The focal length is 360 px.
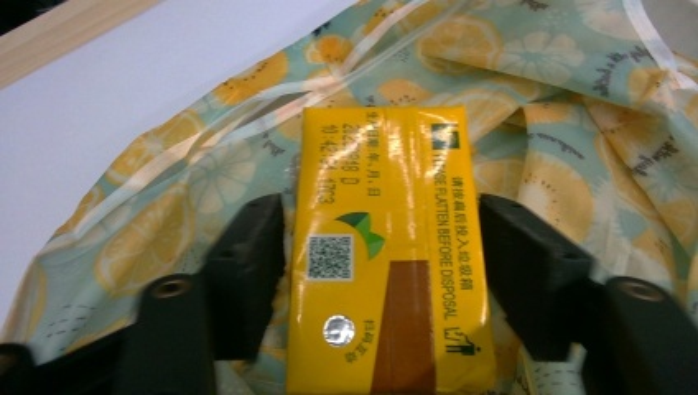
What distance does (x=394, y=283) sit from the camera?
7.3cm

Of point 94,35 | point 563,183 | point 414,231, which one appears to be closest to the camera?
point 414,231

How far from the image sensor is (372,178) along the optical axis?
81 millimetres

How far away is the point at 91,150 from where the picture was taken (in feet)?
0.729

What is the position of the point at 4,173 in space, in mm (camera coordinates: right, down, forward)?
(-215, -15, 221)

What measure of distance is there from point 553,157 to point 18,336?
8.08 inches

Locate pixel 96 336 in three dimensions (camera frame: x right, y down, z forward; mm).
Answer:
(-88, 48, 123)

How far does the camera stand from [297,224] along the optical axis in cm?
7.5

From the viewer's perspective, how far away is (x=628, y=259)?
0.132 meters

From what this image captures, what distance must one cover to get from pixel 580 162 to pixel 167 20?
27.8 cm

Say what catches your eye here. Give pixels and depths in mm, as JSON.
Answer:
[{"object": "QR code", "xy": [331, 257], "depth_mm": 75}]

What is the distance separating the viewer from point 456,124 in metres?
0.084

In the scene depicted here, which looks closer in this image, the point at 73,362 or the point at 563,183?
the point at 73,362

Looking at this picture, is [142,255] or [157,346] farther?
[142,255]

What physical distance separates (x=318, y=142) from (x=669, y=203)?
0.151 meters

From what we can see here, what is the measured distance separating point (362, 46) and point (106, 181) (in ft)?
0.456

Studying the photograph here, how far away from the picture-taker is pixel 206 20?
0.255 m

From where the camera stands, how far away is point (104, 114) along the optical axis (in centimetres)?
23.1
